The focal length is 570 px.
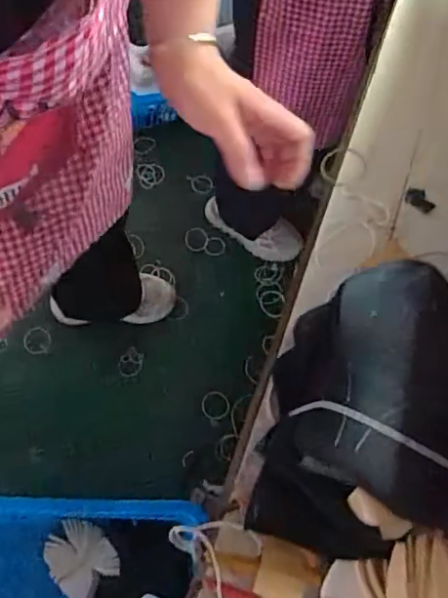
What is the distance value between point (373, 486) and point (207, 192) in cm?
105.1

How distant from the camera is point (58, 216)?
1.800ft

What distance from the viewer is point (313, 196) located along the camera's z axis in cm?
127.2

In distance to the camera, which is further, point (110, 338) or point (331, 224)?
point (110, 338)

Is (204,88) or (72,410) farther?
(72,410)

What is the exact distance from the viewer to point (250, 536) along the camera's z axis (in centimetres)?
42.8

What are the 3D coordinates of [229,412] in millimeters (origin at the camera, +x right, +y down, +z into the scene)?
(12, 243, 1222)

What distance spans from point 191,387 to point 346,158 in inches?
31.40

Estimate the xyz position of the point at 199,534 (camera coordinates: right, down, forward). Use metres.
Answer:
(-0.018, 0.175, 0.424)

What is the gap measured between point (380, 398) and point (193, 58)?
0.280 m

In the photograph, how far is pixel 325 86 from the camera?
74.4 centimetres

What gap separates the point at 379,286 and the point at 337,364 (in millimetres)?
64

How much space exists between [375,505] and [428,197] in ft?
1.055

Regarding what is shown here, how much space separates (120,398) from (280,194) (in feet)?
1.897

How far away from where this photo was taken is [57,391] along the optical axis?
1252 mm

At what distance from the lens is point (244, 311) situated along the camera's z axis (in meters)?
1.302

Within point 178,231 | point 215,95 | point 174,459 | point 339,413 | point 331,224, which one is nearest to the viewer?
point 339,413

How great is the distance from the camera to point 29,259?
56.4 centimetres

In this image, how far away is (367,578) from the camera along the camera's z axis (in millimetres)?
403

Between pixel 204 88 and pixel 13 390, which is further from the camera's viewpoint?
pixel 13 390

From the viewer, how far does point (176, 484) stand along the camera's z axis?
3.858 ft

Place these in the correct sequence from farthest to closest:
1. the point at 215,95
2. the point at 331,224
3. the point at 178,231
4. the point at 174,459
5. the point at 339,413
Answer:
the point at 178,231, the point at 174,459, the point at 331,224, the point at 215,95, the point at 339,413

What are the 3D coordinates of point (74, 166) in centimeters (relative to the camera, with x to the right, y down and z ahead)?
(-13.9, -12.3, 53.1)
